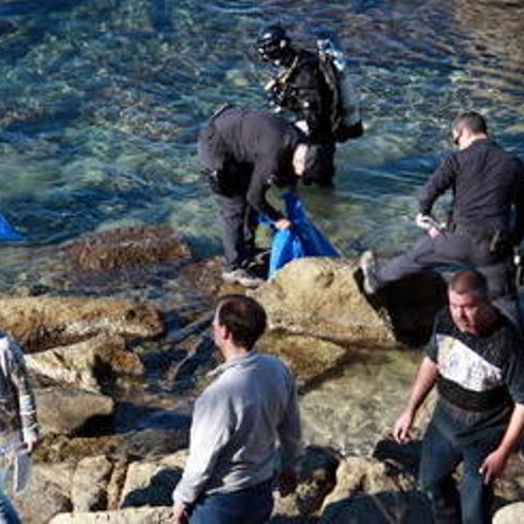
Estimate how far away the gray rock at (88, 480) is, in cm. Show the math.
Edge pixels: (93, 456), (85, 512)
True size ≈ 31.0 cm
Apparent size = √((93 - 85)² + (512 - 456)²) = 57 px
Focal length ≈ 2520 px
Distance from the camera = focal length × true size / apparent size = 2520 × 31.0 / 57 = 1370.5 cm
